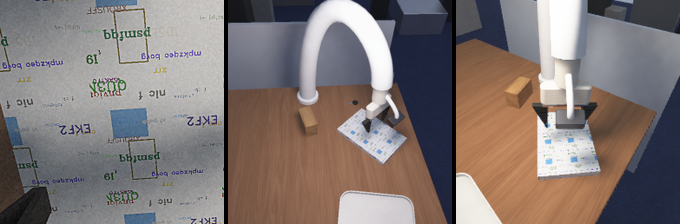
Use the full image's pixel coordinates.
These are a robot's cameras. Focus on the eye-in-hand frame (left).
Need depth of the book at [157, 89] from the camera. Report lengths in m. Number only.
0.138
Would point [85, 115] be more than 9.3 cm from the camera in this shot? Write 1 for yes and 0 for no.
1
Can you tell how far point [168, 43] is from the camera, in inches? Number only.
5.1
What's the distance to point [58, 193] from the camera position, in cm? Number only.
16.8
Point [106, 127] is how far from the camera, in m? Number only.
0.149
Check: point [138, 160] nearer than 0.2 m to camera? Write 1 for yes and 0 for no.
1
